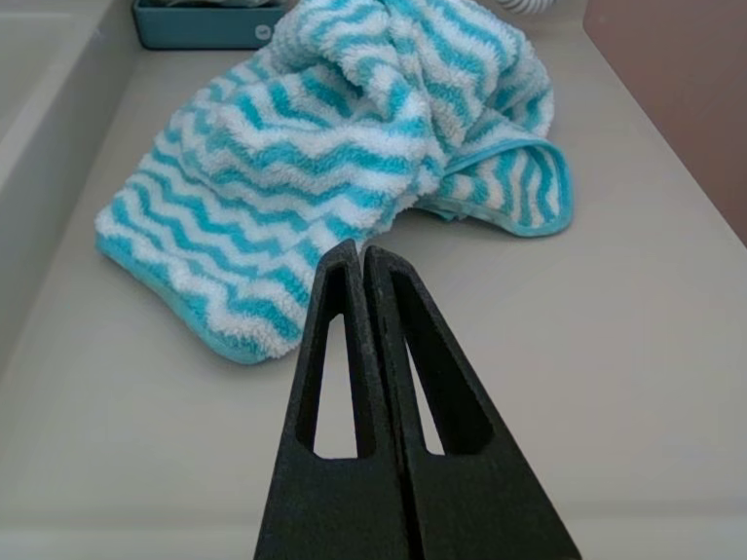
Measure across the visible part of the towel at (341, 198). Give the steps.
Actual span ≈ 20.8 cm
Edge pixels: (203, 340), (510, 26)
Span in the image = √((510 − 203)² + (340 − 26)²) = 439 px
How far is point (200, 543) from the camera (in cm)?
21.5
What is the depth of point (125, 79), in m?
0.433
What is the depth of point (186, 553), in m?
0.212
